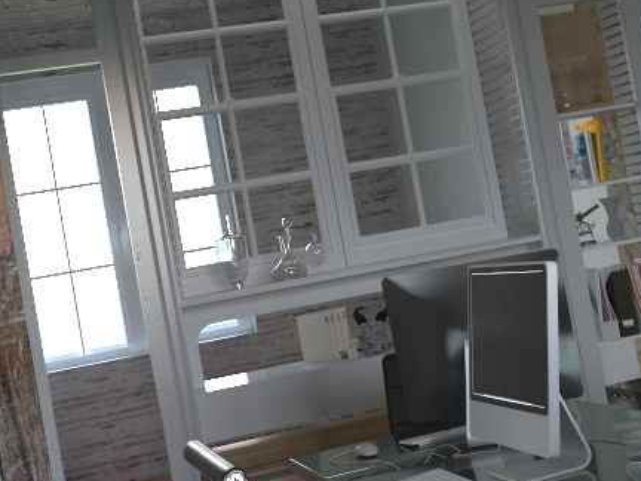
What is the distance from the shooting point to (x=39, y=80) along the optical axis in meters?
8.67

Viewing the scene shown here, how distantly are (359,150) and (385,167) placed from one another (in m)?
0.13

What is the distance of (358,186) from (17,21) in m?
1.53

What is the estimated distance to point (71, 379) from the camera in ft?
28.0

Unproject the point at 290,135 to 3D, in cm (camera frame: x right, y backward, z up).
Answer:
(-12, -544, 43)

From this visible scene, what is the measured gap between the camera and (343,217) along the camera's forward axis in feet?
17.9

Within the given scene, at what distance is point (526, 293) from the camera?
2.89m

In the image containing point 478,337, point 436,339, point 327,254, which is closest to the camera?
point 478,337

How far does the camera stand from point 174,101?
533 cm

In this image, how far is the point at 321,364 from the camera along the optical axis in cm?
520

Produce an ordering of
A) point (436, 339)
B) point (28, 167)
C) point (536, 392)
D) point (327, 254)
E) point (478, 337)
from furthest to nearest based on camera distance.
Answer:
1. point (28, 167)
2. point (327, 254)
3. point (436, 339)
4. point (478, 337)
5. point (536, 392)

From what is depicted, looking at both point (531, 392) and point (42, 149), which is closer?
point (531, 392)

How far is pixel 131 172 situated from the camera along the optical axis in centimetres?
492

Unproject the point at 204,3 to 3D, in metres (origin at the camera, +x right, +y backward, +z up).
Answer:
(-0.48, -5.38, 0.97)

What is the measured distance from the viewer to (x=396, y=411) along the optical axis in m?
4.43

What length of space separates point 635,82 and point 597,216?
1.07 metres

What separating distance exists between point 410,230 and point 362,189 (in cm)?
27

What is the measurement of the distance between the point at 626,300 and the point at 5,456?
3883mm

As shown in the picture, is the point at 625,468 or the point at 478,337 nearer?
the point at 625,468

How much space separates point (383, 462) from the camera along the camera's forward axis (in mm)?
3500

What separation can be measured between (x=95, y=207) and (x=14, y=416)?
6.88 meters

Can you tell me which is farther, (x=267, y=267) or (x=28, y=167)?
(x=28, y=167)

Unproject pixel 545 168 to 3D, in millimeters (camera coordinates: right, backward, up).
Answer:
(922, -5339, 295)
